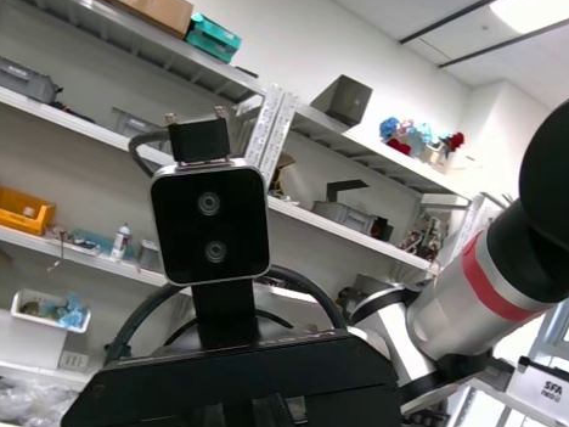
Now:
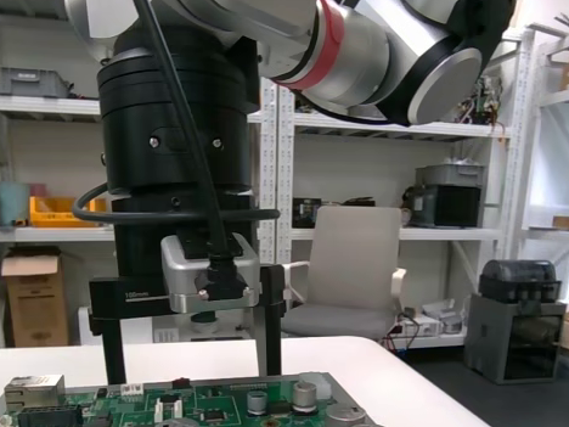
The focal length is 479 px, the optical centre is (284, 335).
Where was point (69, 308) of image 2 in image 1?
out of view
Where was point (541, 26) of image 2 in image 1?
[491, 196]
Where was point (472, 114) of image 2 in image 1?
[417, 246]
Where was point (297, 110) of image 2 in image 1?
[269, 191]
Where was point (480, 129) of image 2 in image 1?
[420, 261]
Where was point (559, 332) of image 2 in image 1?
out of view
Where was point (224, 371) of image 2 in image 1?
out of view
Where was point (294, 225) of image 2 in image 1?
hidden
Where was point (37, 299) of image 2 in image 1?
out of view
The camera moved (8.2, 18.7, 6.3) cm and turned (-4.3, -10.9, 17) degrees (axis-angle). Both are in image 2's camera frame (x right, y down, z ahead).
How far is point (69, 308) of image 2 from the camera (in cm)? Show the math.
Match in image 1: out of view, so can't triangulate
Estimated depth ~ 263.4 cm
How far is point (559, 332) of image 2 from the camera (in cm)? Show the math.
Match in image 1: out of view, so can't triangulate
Estimated depth ~ 273.9 cm
